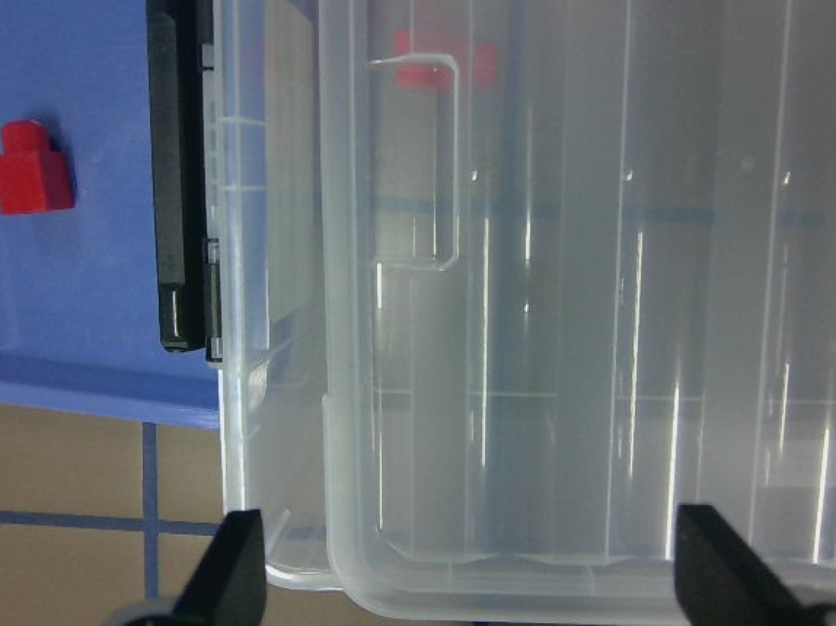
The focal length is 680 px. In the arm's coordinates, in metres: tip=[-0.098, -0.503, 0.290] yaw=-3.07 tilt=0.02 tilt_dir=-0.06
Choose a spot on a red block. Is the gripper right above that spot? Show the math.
Red block: at (28, 173)
Where the gripper would land: (443, 318)
Error right in the image ≈ -0.254 m
Error up in the image ≈ 0.098 m
Image right, in the arm's axes = (cos(yaw), sin(yaw)) = (cos(-3.07), sin(-3.07)) = (-0.997, -0.072)
Image up, in the arm's axes = (-sin(yaw), cos(yaw)) = (0.072, -0.997)
Move = error right × image right + error up × image up = -0.254 × (-0.997, -0.072) + 0.098 × (0.072, -0.997) = (0.260, -0.079) m
New position = tip + move = (-0.098, -0.503) + (0.260, -0.079) = (0.162, -0.582) m
Distance to move = √(0.260² + (-0.079)²) = 0.272 m
Lined up (within 0.02 m)? 0.272 ≥ 0.02, so no
